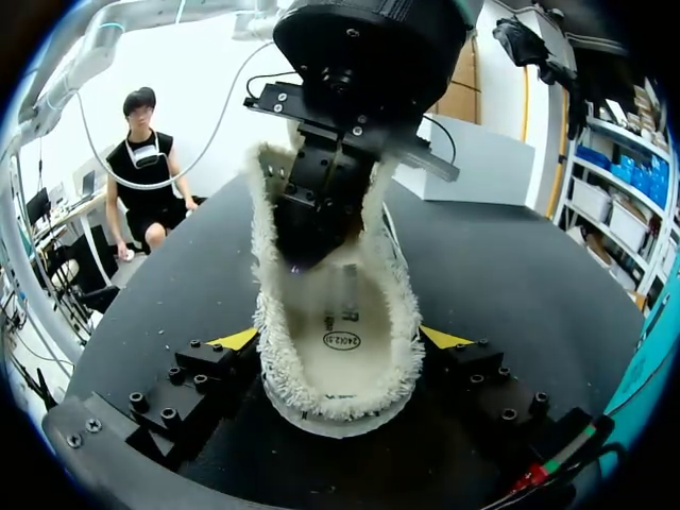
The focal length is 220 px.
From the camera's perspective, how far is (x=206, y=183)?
4.569 feet

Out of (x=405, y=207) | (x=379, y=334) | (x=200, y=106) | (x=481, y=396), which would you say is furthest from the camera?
(x=200, y=106)

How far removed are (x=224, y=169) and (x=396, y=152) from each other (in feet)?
5.304

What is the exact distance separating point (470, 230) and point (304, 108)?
0.807ft

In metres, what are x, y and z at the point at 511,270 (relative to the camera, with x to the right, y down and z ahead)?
(0.174, 0.018, 0.181)

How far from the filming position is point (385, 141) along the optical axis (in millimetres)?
104

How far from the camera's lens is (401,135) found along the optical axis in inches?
4.04

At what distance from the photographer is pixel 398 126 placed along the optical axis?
0.331ft

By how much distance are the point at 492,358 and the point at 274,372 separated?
0.082m

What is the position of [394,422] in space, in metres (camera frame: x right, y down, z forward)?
(0.025, 0.079, 0.080)

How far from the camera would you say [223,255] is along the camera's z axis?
198mm

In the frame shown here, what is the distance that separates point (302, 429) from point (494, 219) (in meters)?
0.361

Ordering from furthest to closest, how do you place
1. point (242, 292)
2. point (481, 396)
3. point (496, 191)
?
point (496, 191)
point (242, 292)
point (481, 396)

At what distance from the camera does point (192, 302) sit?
0.142 m

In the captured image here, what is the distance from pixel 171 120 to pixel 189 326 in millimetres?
1828

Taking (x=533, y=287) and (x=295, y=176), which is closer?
(x=295, y=176)

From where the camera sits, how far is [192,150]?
4.122 ft

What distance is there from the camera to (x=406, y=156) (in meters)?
0.108

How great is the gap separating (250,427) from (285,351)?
1.96 inches

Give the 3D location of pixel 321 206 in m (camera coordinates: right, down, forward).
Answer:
(-0.011, -0.026, 0.124)

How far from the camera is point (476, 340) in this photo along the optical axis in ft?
0.388

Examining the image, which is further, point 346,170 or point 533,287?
point 533,287

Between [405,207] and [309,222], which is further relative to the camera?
[405,207]
